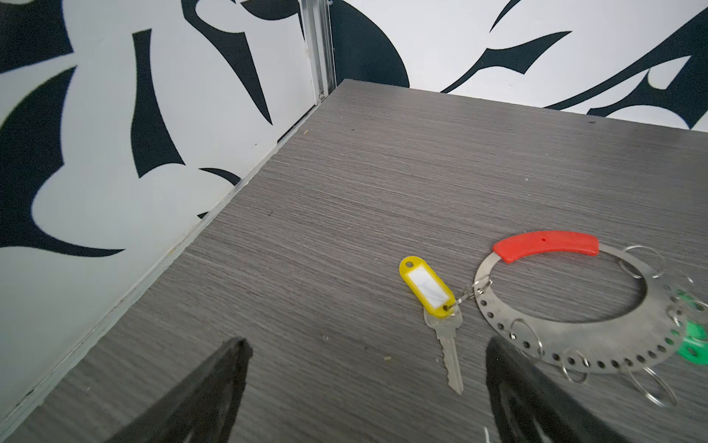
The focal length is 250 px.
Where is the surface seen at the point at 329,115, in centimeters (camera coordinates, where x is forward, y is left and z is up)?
(35.3, 4.8, 12.8)

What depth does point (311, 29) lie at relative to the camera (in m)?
0.401

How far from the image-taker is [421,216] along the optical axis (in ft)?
0.750

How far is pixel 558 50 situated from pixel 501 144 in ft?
0.532

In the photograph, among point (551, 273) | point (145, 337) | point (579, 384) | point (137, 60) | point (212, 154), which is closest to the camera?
point (579, 384)

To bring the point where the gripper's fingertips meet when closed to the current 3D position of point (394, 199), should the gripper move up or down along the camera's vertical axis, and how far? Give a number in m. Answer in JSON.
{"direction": "up", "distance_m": 0.062}

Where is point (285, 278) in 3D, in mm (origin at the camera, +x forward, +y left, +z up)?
(192, 60, -48)

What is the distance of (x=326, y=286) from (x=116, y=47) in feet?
0.800

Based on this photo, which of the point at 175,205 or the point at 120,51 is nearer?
the point at 120,51

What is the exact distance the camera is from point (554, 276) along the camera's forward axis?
186mm

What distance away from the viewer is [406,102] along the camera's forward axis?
14.66 inches

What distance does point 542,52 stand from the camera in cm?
33.8

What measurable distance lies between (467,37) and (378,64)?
142mm

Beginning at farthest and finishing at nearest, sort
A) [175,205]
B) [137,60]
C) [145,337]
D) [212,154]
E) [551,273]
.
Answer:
1. [212,154]
2. [175,205]
3. [137,60]
4. [551,273]
5. [145,337]

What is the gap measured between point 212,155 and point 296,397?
26.9 centimetres

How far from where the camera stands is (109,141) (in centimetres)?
20.7

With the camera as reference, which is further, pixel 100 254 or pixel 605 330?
pixel 100 254

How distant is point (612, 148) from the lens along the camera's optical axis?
0.287 m

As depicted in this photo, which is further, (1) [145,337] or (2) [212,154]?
(2) [212,154]

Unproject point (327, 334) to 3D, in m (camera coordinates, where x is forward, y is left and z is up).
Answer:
(0.164, 0.024, -0.076)

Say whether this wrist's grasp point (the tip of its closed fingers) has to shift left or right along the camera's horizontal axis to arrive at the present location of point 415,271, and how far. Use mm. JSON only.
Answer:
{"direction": "right", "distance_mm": 41}

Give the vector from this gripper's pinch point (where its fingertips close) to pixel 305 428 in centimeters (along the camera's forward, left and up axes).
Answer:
(3.9, 3.1, -5.8)

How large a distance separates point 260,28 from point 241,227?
10.04 inches

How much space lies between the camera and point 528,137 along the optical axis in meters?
0.305

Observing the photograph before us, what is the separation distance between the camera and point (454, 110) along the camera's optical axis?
353 mm

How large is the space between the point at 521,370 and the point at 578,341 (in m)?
0.121

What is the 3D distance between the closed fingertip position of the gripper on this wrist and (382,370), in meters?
0.069
